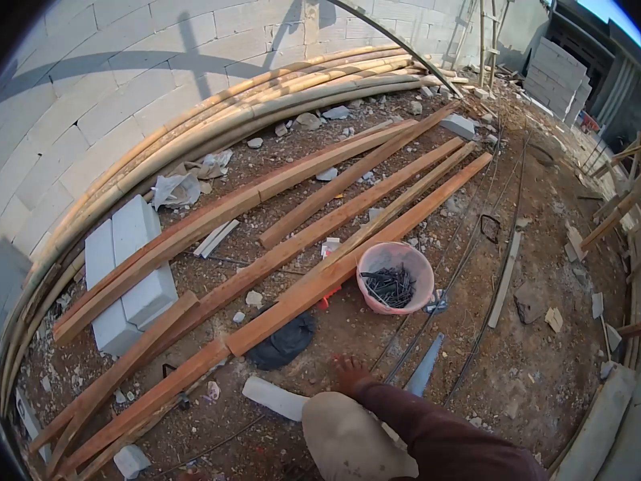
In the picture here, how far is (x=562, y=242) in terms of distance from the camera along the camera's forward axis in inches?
38.62

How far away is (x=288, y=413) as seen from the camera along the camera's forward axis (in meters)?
0.582

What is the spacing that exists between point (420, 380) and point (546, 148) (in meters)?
2.683

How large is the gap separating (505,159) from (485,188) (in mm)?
541

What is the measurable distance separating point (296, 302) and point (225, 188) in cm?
73.6

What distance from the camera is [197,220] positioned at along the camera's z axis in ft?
2.557

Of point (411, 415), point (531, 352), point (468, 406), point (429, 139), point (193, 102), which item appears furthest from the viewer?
point (429, 139)

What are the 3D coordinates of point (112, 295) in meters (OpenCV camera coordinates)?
(-0.786, 0.184, 0.658)

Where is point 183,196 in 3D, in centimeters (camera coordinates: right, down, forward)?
(-68.4, -22.8, 108.8)

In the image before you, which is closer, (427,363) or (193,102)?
(427,363)

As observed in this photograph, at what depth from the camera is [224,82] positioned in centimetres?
117.7

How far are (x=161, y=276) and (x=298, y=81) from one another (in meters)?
1.328

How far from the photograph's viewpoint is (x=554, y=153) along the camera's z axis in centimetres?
160.2

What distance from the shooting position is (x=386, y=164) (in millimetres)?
1212

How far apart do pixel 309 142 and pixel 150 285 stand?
106.3 cm

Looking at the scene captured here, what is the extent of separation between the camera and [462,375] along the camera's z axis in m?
0.682

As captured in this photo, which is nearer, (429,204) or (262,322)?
(262,322)

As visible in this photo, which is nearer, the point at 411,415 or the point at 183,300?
the point at 411,415

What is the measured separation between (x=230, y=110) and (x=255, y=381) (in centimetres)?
129.4

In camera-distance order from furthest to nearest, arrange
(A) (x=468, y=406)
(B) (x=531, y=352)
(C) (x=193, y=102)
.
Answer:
(C) (x=193, y=102), (B) (x=531, y=352), (A) (x=468, y=406)

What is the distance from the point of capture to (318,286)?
0.760 meters

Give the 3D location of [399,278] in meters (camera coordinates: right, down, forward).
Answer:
(0.273, 0.131, 0.817)

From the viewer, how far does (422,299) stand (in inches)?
27.16
